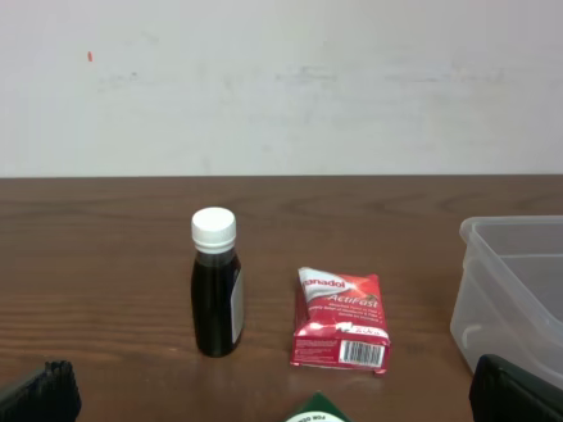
Prompt: The gripper tips — how far from the bottle at (217, 300) (inches)? Just the number.
Response: 7.9

